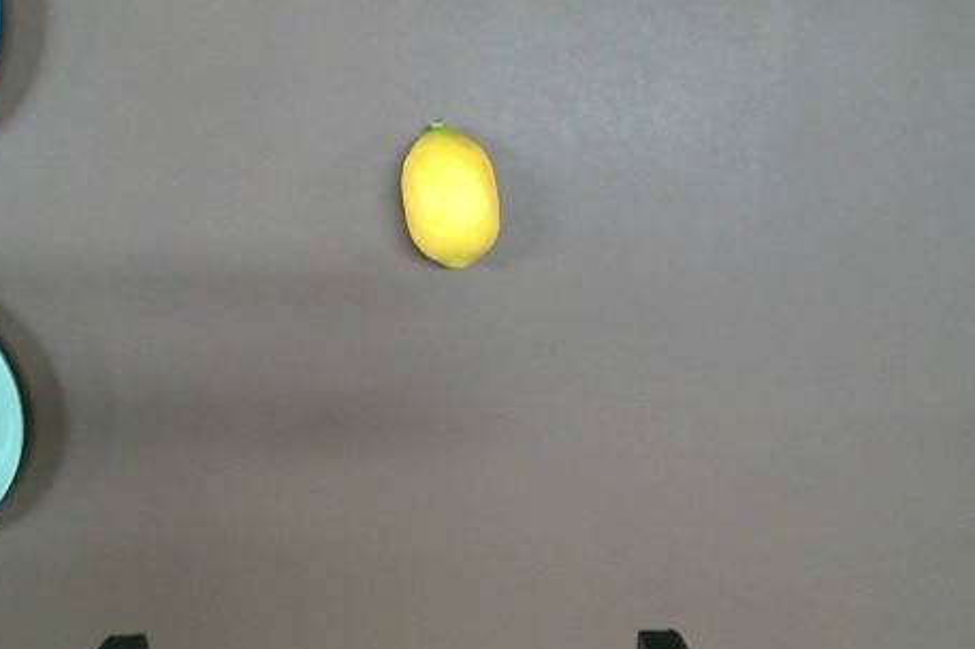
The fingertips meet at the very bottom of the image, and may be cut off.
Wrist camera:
The approach depth from the fingertips to the lemon is about 34.8 cm.
Getting the TCP in line with the lemon takes 1.6 cm to the right and 9.8 cm up.
